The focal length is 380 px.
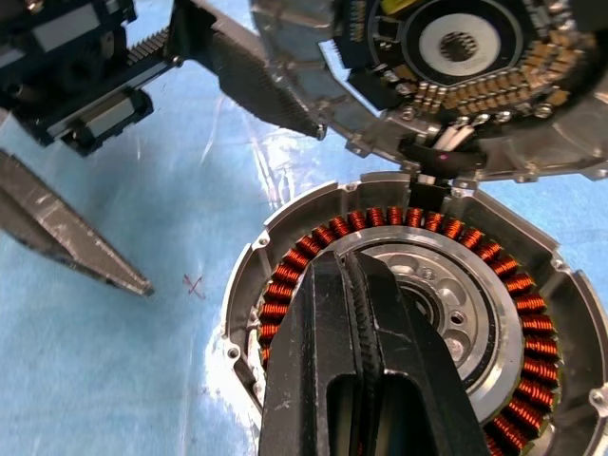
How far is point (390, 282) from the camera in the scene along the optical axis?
0.08 meters

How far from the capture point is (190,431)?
11.8 centimetres

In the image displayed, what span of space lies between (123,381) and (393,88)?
0.417 ft

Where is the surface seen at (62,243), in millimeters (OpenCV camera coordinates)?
(-60, 4, 94)

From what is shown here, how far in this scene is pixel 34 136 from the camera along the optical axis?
0.406 ft

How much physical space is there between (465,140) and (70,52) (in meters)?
0.12

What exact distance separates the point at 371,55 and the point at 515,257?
7.2cm

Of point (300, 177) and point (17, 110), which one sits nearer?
point (17, 110)

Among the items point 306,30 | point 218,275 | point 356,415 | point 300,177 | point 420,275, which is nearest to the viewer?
point 356,415

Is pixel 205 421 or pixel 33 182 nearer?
pixel 33 182

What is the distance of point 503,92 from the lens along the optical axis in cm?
8.5

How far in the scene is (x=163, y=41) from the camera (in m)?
0.14

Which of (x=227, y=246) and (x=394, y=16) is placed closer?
(x=394, y=16)

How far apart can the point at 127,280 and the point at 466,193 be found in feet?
0.33

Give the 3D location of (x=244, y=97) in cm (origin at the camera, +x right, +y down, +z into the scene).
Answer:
(-2.0, -4.8, 13.7)

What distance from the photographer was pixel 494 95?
0.09 meters

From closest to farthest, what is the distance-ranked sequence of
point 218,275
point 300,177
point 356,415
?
point 356,415 → point 218,275 → point 300,177

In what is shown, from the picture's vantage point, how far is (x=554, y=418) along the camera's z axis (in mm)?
87

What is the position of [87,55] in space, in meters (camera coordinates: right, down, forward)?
(-0.069, -0.057, 0.121)

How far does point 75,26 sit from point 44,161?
0.384ft

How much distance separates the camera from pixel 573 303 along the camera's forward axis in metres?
0.10

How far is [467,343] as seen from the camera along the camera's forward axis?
93 millimetres
